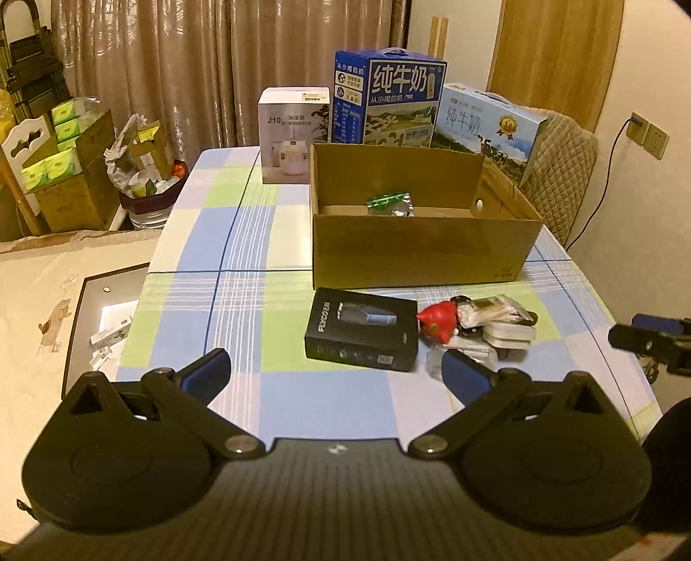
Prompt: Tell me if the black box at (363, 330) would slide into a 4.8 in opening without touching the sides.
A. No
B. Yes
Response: B

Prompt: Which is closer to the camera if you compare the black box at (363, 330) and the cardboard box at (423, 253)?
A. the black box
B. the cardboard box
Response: A

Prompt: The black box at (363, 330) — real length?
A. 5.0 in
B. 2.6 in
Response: A

